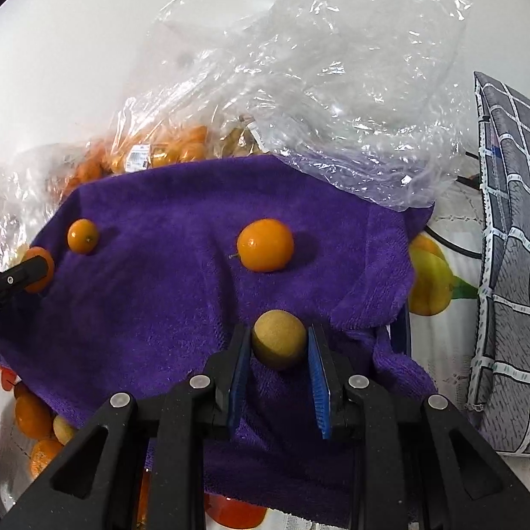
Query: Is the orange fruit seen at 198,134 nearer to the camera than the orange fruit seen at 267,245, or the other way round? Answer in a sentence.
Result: Measured from the camera, the closer of the orange fruit seen at 267,245 and the orange fruit seen at 198,134 is the orange fruit seen at 267,245.
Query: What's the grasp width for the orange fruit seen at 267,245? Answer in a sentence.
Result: Edge to edge, the orange fruit seen at 267,245 spans 33 millimeters.
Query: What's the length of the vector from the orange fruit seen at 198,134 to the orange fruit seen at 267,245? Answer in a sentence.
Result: The 3D distance between the orange fruit seen at 198,134 and the orange fruit seen at 267,245 comes to 201 millimeters.
